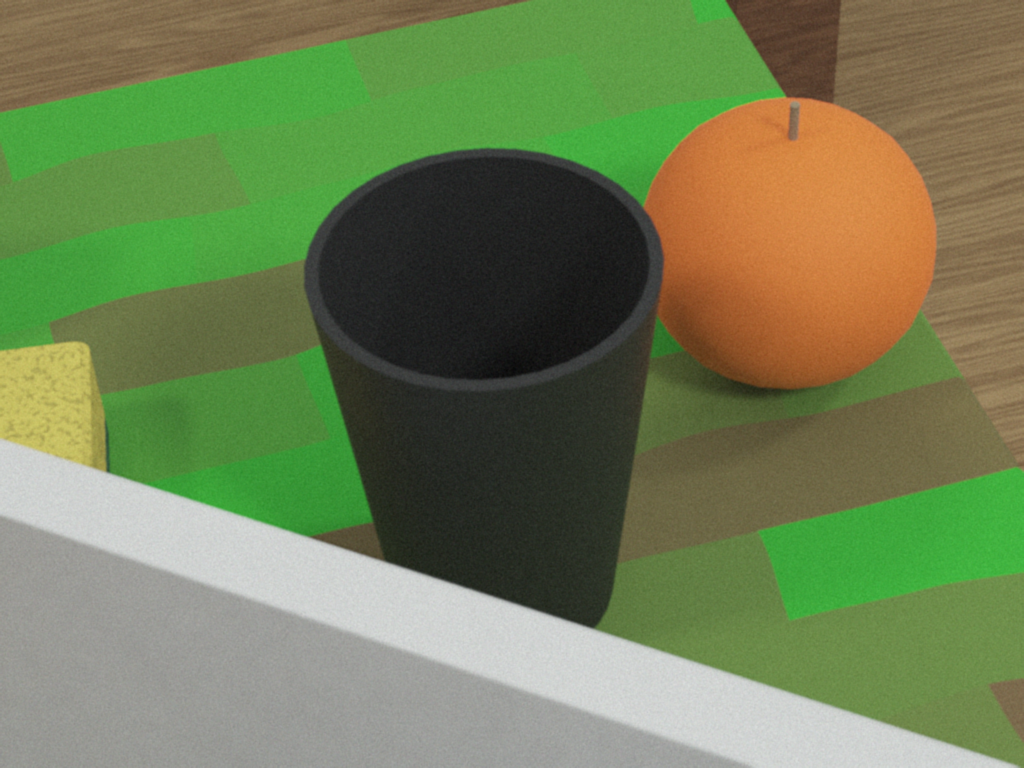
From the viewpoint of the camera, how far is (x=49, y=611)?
35.1 cm

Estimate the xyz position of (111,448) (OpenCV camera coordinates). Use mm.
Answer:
(-101, 16, 581)

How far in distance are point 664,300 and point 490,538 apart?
102 millimetres

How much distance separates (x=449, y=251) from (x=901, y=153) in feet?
0.406

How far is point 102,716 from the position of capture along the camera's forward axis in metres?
0.366

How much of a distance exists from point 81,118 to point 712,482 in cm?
23.3

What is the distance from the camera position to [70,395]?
55.0 cm

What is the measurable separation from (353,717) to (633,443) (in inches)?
6.77

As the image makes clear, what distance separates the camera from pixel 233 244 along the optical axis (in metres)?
0.635

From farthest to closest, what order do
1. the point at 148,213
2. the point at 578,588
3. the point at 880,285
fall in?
1. the point at 148,213
2. the point at 880,285
3. the point at 578,588

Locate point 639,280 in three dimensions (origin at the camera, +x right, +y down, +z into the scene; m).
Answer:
(0.027, -0.022, 0.485)

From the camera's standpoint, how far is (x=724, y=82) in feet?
2.221

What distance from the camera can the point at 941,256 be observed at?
5.495 feet

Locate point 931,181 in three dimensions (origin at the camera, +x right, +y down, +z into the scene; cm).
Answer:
(31.7, -15.3, 173.4)

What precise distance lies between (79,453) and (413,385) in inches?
4.72

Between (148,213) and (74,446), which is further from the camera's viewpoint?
(148,213)

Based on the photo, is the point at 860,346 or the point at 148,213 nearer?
the point at 860,346

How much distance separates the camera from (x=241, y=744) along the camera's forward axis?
354 millimetres

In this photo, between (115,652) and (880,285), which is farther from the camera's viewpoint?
(880,285)

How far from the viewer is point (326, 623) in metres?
0.320

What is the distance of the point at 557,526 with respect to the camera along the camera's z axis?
488 mm

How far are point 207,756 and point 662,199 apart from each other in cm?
24.1

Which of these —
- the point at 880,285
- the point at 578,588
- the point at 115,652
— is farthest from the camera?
the point at 880,285
